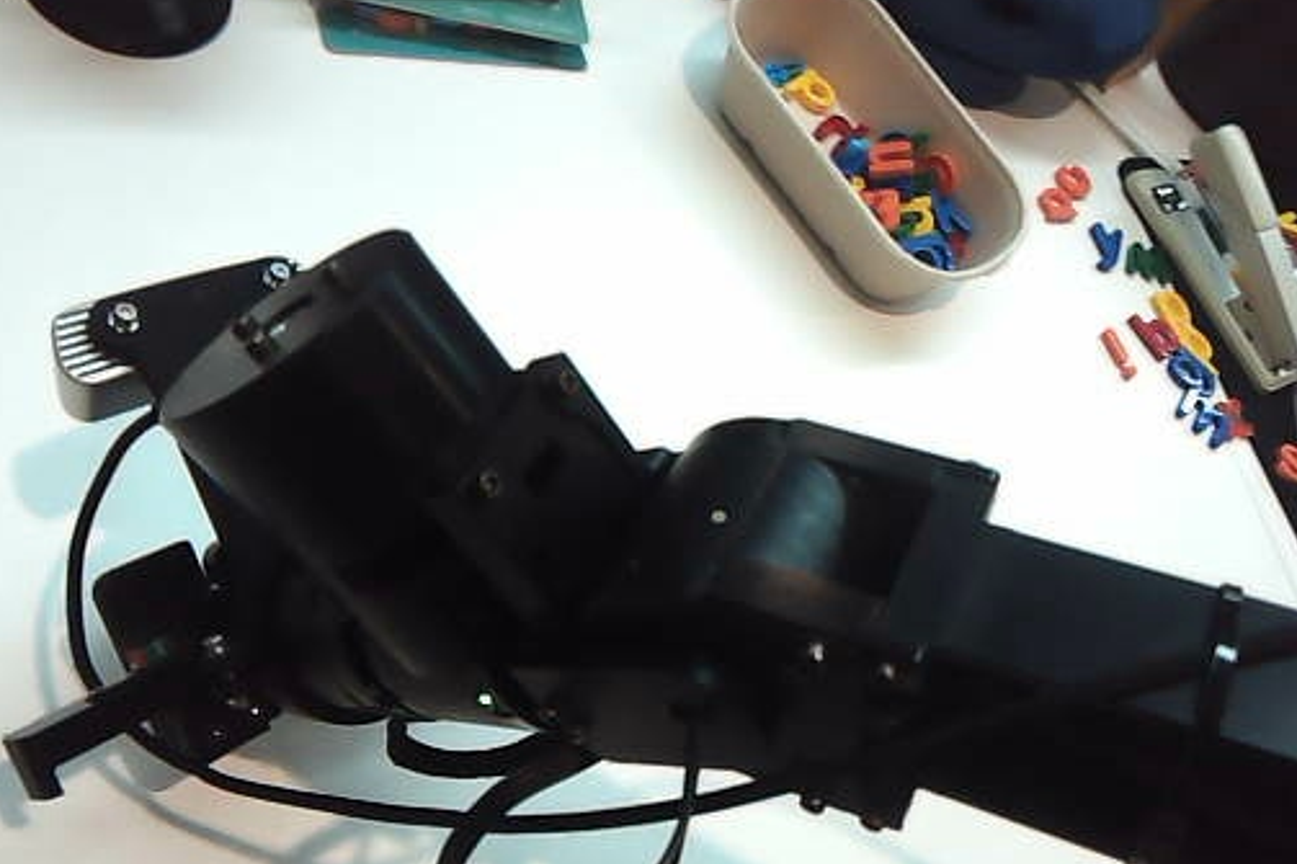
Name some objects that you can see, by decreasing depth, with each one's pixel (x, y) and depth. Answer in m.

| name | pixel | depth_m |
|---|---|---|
| colorful plastic letter | [1151, 264] | 0.722 |
| colorful plastic letter | [1073, 179] | 0.721 |
| colorful plastic letter | [1169, 305] | 0.710 |
| colorful plastic letter | [1107, 241] | 0.708 |
| colorful plastic letter | [1156, 336] | 0.692 |
| colorful plastic letter | [808, 88] | 0.644 |
| teal card pack | [344, 29] | 0.536 |

